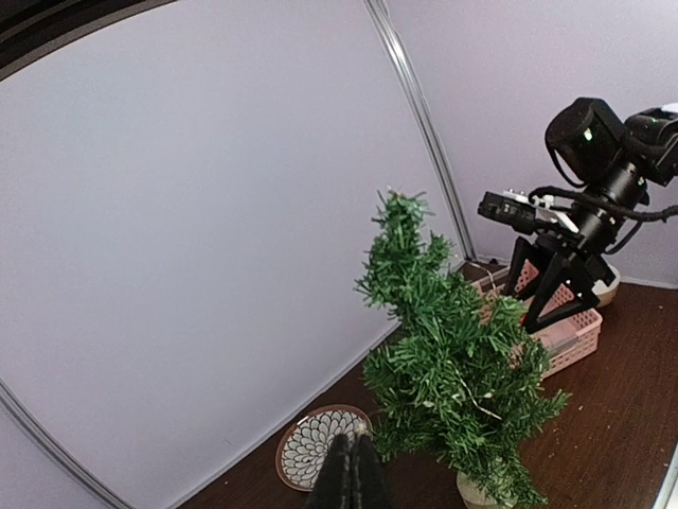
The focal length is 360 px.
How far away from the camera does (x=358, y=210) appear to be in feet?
2.831

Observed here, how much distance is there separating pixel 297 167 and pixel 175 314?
40.6 cm

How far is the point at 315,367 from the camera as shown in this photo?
2.749 feet

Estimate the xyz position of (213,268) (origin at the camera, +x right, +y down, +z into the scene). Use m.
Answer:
(-0.270, 0.007, 0.683)

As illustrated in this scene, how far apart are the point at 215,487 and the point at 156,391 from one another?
0.836 ft

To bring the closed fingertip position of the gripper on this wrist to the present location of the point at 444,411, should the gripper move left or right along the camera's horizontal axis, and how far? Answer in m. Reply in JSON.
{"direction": "right", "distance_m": 0.076}

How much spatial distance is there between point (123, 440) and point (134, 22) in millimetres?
859

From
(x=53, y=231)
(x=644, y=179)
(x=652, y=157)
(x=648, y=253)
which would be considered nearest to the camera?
(x=652, y=157)

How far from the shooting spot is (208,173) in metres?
0.656

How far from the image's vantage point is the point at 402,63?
2.854ft

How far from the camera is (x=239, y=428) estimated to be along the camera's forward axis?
2.426ft

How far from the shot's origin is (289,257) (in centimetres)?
77.6

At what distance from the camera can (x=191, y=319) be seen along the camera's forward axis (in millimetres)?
665

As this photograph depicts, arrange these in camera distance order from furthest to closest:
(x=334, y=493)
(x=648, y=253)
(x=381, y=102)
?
(x=381, y=102)
(x=648, y=253)
(x=334, y=493)

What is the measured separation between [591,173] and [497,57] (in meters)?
0.567

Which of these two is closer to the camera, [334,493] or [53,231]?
[334,493]

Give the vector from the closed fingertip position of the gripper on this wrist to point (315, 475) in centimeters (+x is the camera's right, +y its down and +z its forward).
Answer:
(-6.3, 34.0, 49.5)

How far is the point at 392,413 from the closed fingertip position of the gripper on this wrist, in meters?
0.224

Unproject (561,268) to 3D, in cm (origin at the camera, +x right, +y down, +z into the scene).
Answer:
(18.9, 0.3, 27.7)

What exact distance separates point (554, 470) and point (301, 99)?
868 millimetres

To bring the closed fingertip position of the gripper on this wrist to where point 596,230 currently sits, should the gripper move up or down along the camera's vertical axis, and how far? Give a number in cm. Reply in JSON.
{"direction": "up", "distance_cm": 8.6}

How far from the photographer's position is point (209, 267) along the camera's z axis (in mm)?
678

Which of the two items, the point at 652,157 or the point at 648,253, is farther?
the point at 648,253

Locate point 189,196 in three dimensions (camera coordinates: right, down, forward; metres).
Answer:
(-0.310, -0.133, 0.641)

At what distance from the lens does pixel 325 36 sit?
29.80 inches

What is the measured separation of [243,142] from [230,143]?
2.8 centimetres

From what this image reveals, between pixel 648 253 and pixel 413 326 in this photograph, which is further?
pixel 648 253
